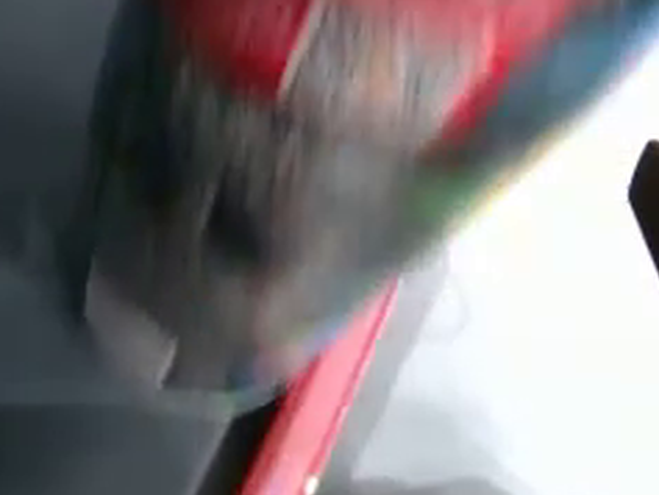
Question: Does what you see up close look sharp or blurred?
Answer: It looks badly blurred, with its markings smeared.

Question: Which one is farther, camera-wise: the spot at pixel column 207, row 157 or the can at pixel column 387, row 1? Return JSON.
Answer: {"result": "spot at pixel column 207, row 157"}

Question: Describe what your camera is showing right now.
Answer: A large, blurry object with grey, red and some green and blue colouring fills much of the upper and left part of the view. A red strip runs diagonally below it, with a dark grey area on the left and a very bright white area on the right. A small part of something black shows at the right edge.

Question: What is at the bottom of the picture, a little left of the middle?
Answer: It is a straight, pinkish-red strip or bar running diagonally, though I can't tell what it belongs to.

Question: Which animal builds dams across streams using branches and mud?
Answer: The beaver

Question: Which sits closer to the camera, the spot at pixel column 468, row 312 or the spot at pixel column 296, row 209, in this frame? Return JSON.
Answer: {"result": "spot at pixel column 296, row 209"}

